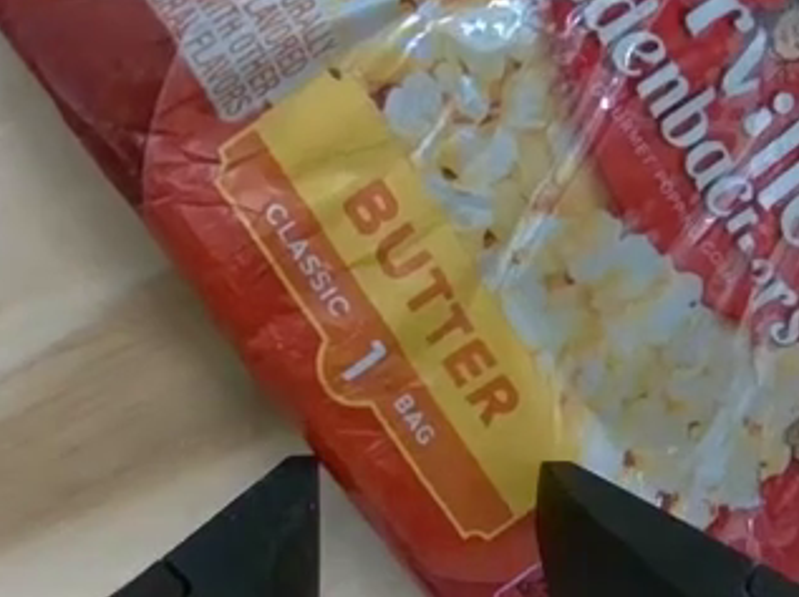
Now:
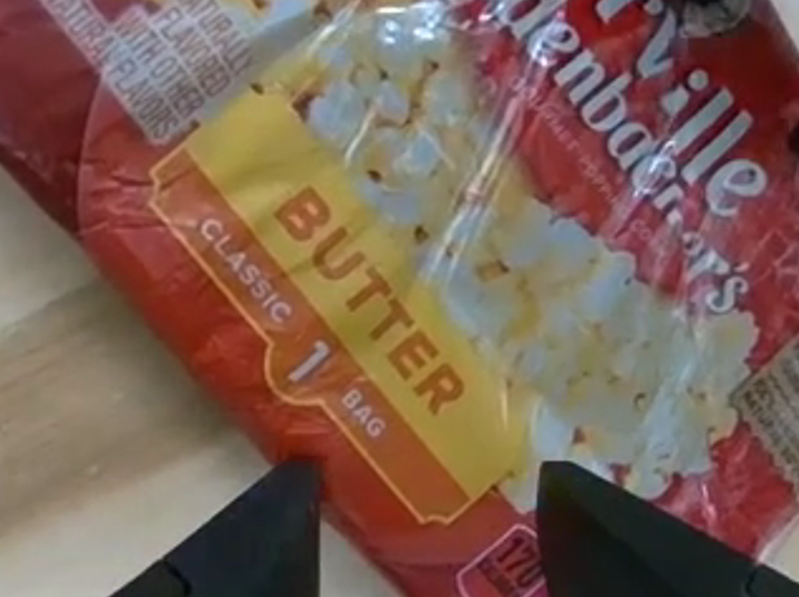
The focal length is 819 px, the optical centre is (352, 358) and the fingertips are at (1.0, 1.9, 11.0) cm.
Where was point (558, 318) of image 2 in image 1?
[619, 337]
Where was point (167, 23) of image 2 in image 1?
out of view
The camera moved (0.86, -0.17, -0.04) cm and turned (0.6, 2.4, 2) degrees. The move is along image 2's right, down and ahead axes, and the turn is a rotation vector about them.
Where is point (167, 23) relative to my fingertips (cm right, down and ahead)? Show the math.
Same point in image 1: out of view, so can't triangulate
Depth by eye ≈ 9.9 cm
Right of the camera = (x − centre x) × depth / focal length = (167 − 352) × 9.9 / 819 = -2.2 cm
Down from the camera = (y − centre y) × depth / focal length = (23 − 358) × 9.9 / 819 = -4.0 cm
From the fingertips = (right, down, depth) − fingertips = (-2.2, -4.0, 9.9) − (1.0, 1.9, 11.0) = (-3.2, -5.9, -1.1) cm
If I closed now, would that point be between the fingertips? no
